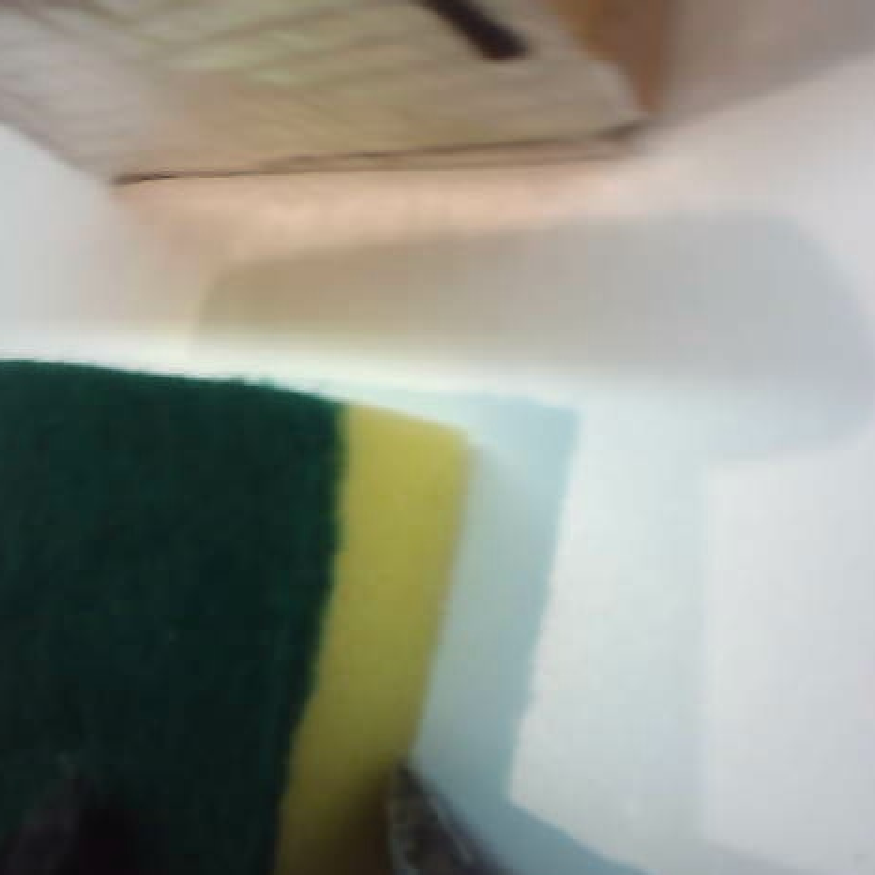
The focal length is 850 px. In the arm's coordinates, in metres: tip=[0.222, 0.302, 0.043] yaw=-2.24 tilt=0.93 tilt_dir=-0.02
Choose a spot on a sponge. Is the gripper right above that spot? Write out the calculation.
Sponge: pixel (152, 637)
Spot straight below the gripper: (249, 778)
Error right in the picture ≈ -0.005 m
Error up in the picture ≈ 0.015 m
Picture right, in the arm's axes = (cos(yaw), sin(yaw)) = (cos(-2.24), sin(-2.24)) = (-0.620, -0.784)
Picture up, in the arm's axes = (-sin(yaw), cos(yaw)) = (0.784, -0.620)
Move = error right × picture right + error up × picture up = -0.005 × (-0.620, -0.784) + 0.015 × (0.784, -0.620) = (0.015, -0.005) m
New position = tip + move = (0.222, 0.302) + (0.015, -0.005) = (0.237, 0.297) m
Length of the move = √(0.015² + (-0.005)²) = 0.016 m
Lined up (within 0.02 m)? 0.016 < 0.02, so yes
